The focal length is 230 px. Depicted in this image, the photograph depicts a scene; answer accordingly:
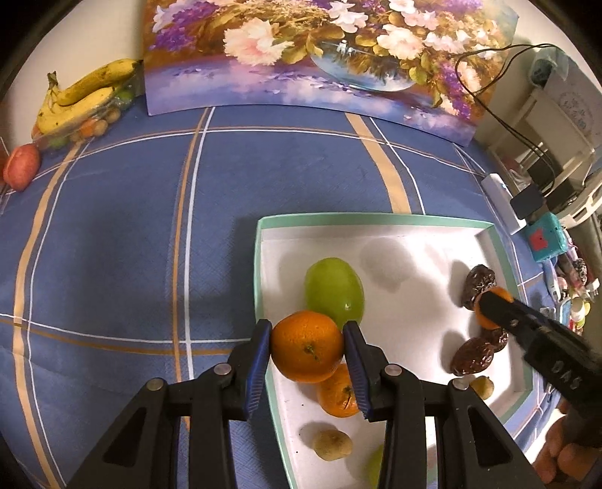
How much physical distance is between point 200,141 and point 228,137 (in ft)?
0.106

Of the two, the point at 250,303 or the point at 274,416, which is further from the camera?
the point at 250,303

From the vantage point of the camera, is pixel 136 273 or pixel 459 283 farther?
pixel 459 283

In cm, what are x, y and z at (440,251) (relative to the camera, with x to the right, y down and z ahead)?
(14.6, -1.4, 21.8)

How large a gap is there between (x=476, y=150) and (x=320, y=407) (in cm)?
60.1

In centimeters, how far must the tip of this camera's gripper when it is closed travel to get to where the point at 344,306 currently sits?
2.7

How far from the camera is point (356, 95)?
0.268 meters

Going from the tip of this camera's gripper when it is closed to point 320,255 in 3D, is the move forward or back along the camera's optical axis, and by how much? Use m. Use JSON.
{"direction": "forward", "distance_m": 0.054}

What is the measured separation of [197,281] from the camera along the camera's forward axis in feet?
0.519

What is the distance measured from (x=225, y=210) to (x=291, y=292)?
0.089 metres

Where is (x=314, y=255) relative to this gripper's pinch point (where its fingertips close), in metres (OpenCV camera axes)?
(0.008, -0.042, 0.053)

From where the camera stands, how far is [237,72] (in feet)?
0.698

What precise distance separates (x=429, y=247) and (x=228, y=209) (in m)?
0.199

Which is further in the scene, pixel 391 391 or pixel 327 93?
pixel 327 93

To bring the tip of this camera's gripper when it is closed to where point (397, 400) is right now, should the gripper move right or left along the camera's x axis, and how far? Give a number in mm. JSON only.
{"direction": "right", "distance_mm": 29}

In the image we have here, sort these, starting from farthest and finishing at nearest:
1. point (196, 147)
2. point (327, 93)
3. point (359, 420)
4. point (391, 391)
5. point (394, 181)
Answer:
point (327, 93)
point (394, 181)
point (196, 147)
point (359, 420)
point (391, 391)

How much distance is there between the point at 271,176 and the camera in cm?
20.6

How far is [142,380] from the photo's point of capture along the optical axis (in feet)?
0.395

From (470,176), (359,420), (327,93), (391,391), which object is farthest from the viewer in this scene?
(470,176)

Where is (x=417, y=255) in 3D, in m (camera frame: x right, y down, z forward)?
(0.111, -0.009, 0.207)

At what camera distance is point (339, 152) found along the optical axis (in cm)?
23.8

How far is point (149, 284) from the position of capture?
5.84 inches

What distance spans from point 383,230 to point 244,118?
0.702ft

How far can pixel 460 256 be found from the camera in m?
0.223

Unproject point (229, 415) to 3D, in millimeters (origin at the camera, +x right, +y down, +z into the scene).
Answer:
(-24, 49, 60)

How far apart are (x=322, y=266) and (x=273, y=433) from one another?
0.398 ft

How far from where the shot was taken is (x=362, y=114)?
296 mm
